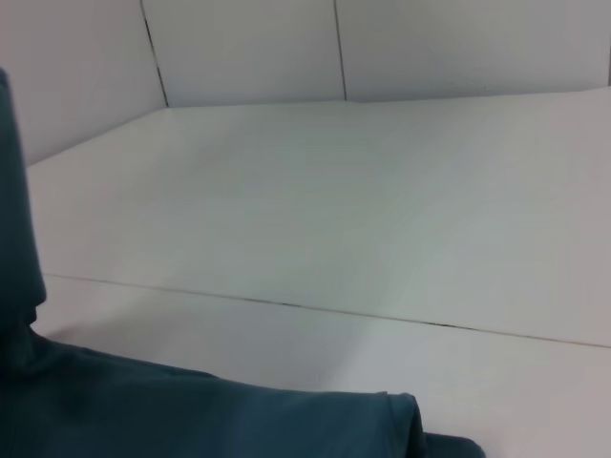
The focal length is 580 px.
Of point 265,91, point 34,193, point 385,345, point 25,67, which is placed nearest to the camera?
point 385,345

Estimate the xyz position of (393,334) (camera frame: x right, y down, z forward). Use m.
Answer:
(0.052, 0.065, 0.366)

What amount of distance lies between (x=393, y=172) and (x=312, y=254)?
7.60 inches

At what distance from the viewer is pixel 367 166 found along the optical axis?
66.1cm

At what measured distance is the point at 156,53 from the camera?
42.84 inches

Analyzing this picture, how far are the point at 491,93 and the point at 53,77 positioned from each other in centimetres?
67.4

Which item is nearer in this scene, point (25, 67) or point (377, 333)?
point (377, 333)

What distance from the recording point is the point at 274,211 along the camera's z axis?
58.3cm

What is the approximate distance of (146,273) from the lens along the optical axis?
49.7 centimetres

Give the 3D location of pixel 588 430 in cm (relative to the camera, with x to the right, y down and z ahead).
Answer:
(13.1, 9.4, 27.5)

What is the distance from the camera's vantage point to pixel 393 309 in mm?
391

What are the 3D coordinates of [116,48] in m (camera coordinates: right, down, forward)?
(-0.340, -0.321, 1.021)

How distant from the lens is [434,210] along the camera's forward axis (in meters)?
0.53

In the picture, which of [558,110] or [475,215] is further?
[558,110]

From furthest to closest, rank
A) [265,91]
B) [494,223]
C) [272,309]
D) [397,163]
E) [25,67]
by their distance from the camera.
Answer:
[265,91] > [25,67] > [397,163] > [494,223] > [272,309]

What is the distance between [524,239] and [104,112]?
2.607ft

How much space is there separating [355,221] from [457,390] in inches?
9.46

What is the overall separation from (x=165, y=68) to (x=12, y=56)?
0.29 m

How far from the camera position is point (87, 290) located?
48.5 centimetres

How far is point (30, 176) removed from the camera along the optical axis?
0.84m

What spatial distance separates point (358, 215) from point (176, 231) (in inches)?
7.12

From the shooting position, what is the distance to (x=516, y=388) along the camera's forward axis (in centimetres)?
30.7

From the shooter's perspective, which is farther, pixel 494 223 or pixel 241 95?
pixel 241 95
